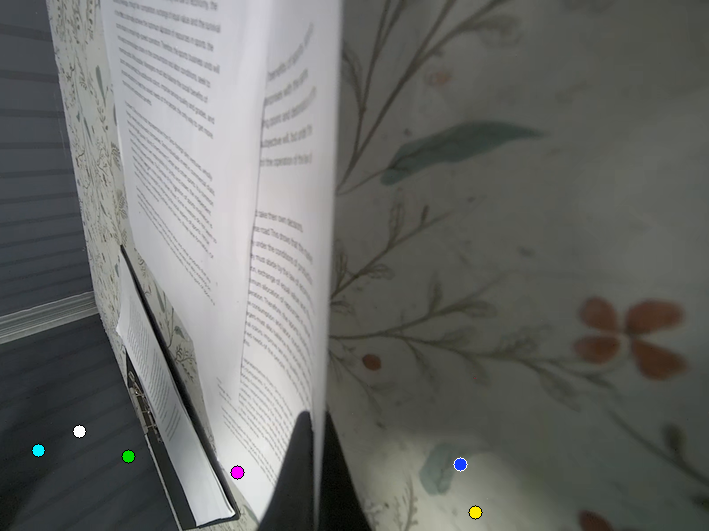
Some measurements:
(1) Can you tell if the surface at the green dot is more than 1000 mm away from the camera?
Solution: nope
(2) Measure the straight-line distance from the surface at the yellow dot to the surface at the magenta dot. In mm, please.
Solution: 209 mm
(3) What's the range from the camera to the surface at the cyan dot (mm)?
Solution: 581 mm
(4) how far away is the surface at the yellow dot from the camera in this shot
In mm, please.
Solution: 90 mm
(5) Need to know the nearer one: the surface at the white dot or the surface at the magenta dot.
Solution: the surface at the magenta dot
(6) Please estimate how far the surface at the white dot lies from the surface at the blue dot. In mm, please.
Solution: 928 mm
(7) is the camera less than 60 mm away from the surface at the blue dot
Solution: nope
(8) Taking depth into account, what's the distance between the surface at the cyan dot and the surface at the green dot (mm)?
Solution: 180 mm
